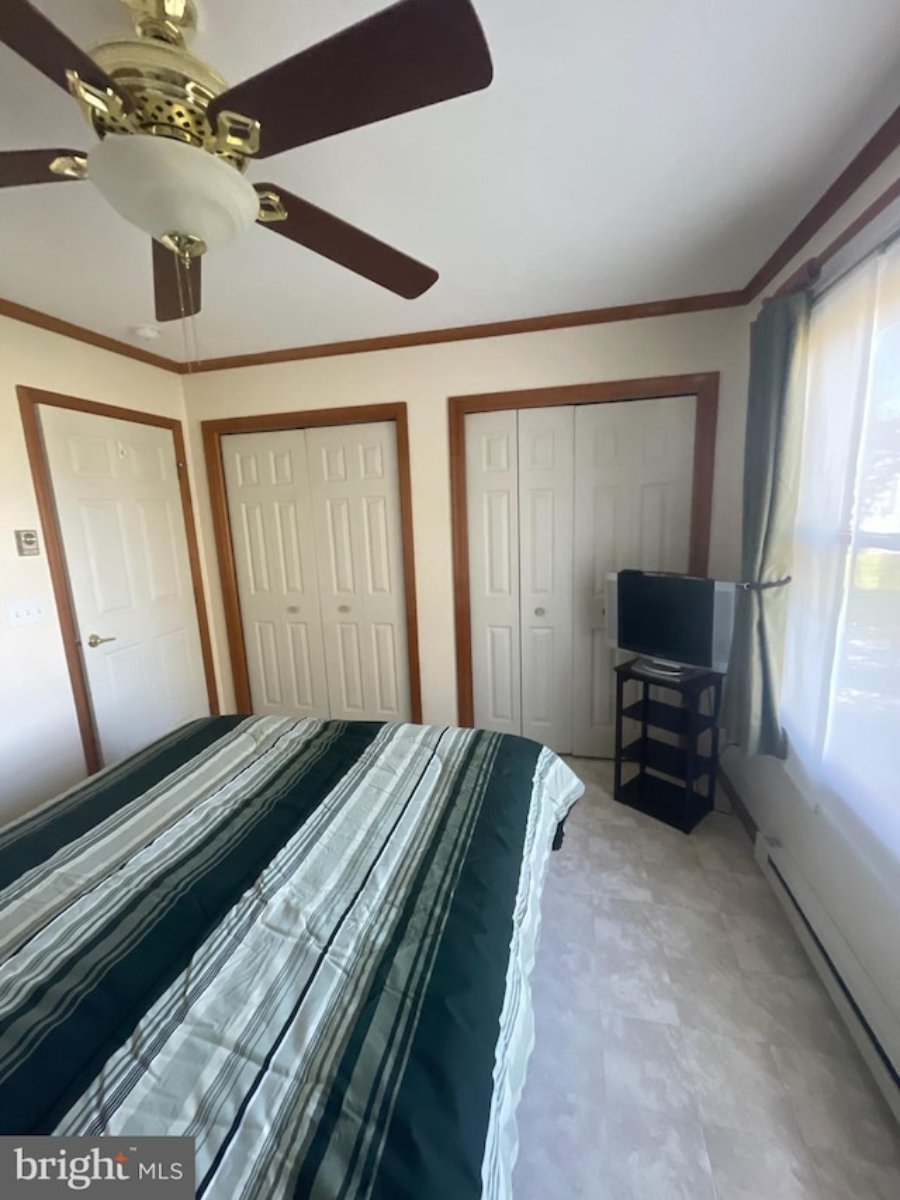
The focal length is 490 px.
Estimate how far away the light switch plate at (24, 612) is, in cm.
207.8
